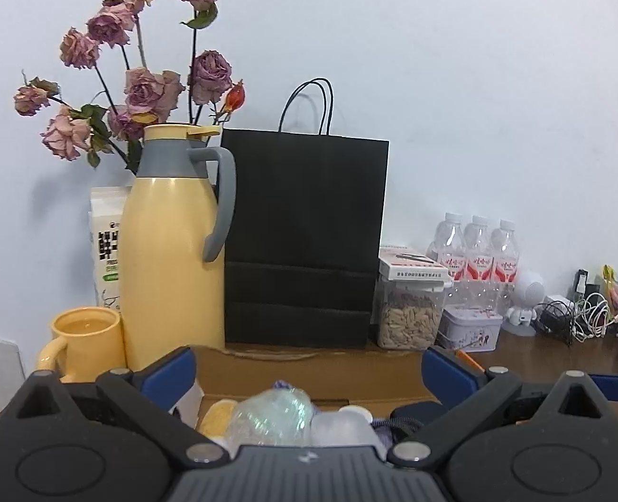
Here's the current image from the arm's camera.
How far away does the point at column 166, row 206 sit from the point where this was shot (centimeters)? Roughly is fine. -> 37 cm
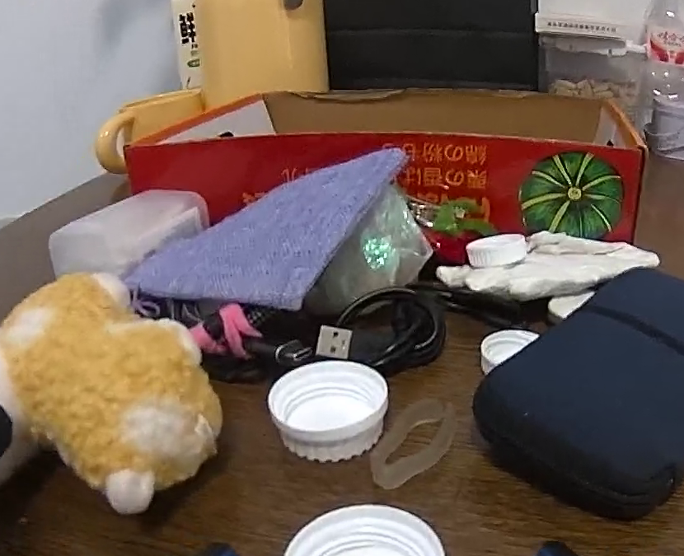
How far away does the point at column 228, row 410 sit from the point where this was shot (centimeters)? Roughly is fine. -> 24 cm
